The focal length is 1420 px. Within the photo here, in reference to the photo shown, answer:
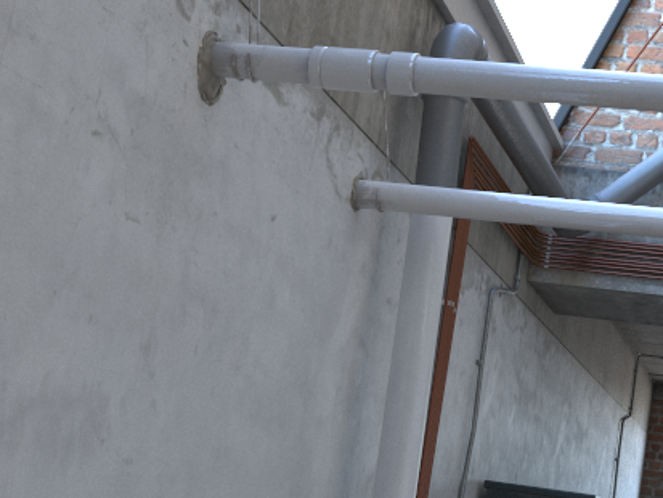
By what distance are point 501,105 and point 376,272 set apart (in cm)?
101

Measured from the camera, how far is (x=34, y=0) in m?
2.80

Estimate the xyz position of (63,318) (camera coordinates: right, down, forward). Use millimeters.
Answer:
(-548, 146, 3006)

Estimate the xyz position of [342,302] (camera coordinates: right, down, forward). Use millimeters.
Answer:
(39, 179, 4742)

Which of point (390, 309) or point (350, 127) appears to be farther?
point (390, 309)

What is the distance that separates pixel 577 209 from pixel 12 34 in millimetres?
2249

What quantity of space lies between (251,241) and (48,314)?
1.06 m

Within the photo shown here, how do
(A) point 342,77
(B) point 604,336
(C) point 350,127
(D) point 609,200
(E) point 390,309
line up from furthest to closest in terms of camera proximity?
(B) point 604,336
(D) point 609,200
(E) point 390,309
(C) point 350,127
(A) point 342,77

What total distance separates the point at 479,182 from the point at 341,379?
1.78 metres

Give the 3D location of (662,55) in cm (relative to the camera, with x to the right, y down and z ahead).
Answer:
(186, -109, 792)

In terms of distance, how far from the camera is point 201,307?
12.0 feet

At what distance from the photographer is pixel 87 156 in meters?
3.04

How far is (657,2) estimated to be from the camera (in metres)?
7.99

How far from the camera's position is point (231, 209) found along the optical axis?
3.79 metres

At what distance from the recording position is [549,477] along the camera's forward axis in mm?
9260

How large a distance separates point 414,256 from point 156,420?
5.33 feet

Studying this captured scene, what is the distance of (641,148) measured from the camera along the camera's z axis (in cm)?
784

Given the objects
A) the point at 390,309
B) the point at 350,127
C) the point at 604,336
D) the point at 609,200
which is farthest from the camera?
the point at 604,336

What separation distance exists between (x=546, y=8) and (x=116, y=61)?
420 centimetres

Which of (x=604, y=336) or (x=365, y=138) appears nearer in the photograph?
(x=365, y=138)

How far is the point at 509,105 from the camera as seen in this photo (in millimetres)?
5723

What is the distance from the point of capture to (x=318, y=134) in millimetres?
4365
